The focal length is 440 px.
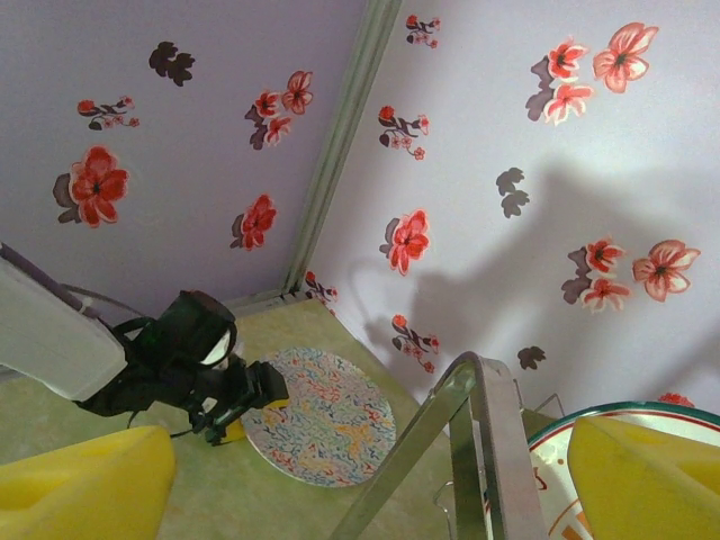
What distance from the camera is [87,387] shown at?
1.213 ft

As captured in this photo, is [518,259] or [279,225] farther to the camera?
[279,225]

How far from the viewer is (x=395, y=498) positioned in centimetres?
61.0

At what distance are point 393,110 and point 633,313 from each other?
0.457 meters

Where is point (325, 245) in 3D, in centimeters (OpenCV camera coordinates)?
(-7.4, -5.0, 87.7)

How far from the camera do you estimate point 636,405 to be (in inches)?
9.27

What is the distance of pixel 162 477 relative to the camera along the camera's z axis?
0.090m

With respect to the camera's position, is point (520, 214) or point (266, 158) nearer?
point (520, 214)

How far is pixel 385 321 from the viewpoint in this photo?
2.623 ft

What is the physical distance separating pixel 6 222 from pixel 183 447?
0.356 m

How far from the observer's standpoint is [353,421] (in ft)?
2.227

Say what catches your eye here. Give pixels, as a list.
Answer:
- clear rack bar (471, 449)

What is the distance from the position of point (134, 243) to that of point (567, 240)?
0.619 m

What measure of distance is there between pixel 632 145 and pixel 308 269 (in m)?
0.619

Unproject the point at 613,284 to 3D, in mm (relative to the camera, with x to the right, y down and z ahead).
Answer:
(305, 16, 530)

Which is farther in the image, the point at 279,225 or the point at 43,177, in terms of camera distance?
the point at 279,225

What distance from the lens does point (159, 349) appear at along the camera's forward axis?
17.20 inches

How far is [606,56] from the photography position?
49.5 cm
